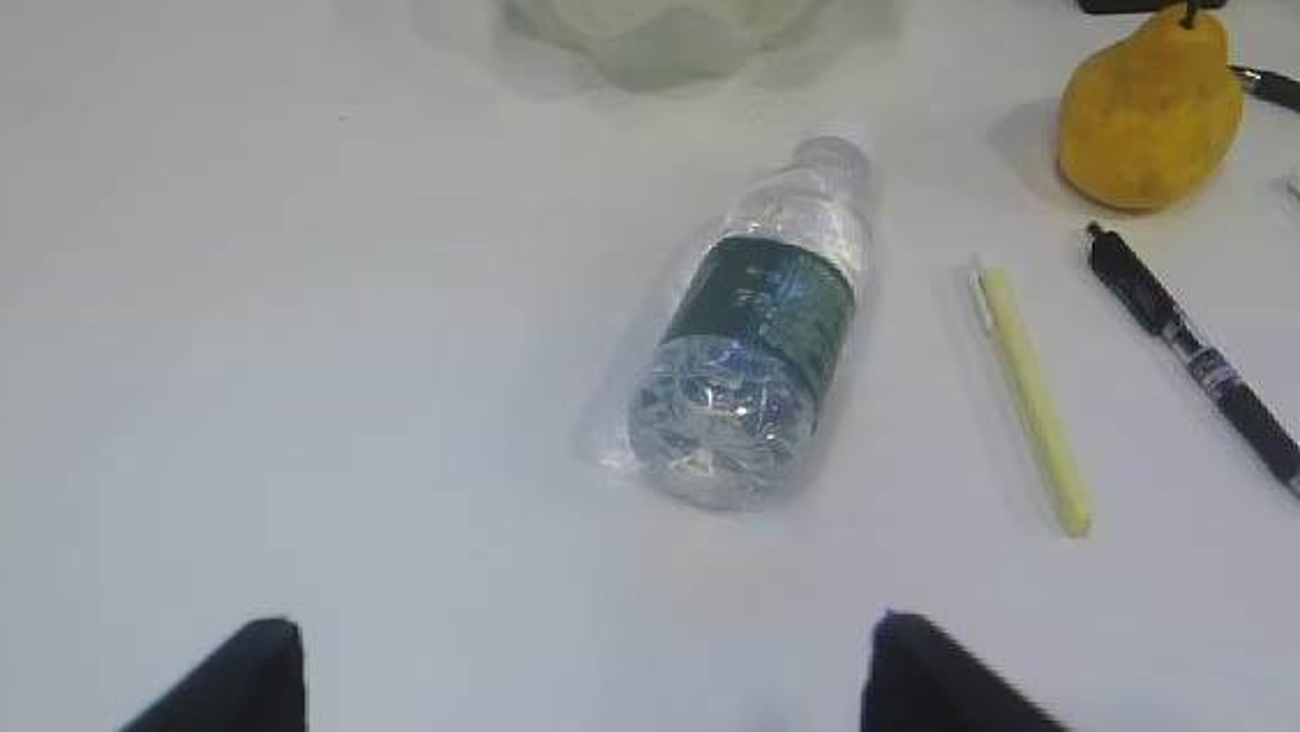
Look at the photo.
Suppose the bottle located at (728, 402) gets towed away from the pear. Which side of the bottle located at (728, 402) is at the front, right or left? left
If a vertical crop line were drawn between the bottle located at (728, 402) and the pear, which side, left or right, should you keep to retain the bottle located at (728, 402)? left
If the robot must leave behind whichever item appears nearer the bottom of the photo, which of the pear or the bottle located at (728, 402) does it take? the pear
